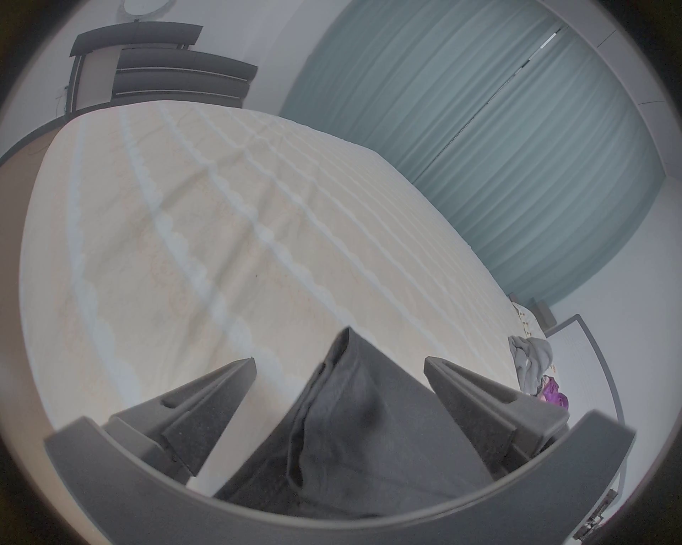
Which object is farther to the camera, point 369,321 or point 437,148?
point 437,148

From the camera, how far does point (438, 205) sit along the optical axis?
52.55 inches

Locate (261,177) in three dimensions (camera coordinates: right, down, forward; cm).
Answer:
(-10.5, -12.6, 21.6)

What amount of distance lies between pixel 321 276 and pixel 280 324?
6.7 cm

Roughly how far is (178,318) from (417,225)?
537 millimetres

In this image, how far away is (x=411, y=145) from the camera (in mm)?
1224

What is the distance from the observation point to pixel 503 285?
1.294m

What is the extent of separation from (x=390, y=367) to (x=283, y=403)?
88mm

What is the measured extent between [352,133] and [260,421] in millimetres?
1851

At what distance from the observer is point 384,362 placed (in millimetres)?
141

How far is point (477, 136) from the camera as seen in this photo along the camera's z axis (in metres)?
0.950

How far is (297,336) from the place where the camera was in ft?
0.435

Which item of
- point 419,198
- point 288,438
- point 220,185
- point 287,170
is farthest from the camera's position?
point 419,198

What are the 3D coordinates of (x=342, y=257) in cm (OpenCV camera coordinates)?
(0.2, -1.8, 21.5)

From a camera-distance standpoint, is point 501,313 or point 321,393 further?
point 501,313

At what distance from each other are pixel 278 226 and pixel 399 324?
6.83 inches

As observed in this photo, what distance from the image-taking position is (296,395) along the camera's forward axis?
10.6cm

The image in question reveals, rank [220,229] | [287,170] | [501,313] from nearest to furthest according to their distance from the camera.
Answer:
[220,229], [287,170], [501,313]

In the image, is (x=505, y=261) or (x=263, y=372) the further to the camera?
(x=505, y=261)

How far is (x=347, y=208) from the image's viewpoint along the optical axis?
29.8 cm

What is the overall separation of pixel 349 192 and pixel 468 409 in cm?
36.6

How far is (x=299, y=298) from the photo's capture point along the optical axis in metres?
0.153

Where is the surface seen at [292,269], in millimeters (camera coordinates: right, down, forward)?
(-44, -3, 165)
